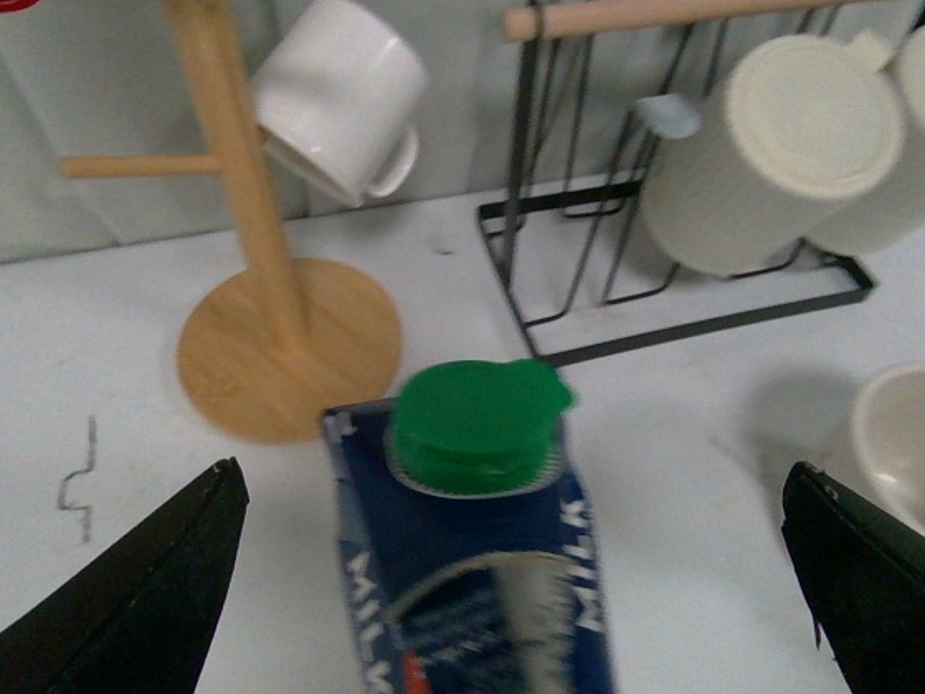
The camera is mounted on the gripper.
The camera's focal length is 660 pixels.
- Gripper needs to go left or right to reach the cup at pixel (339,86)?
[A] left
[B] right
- [A]
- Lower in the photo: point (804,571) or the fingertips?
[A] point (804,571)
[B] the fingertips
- [A]
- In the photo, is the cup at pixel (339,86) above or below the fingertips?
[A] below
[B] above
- [B]
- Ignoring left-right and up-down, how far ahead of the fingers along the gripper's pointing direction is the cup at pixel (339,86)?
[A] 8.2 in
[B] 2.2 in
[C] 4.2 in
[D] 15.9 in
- [A]
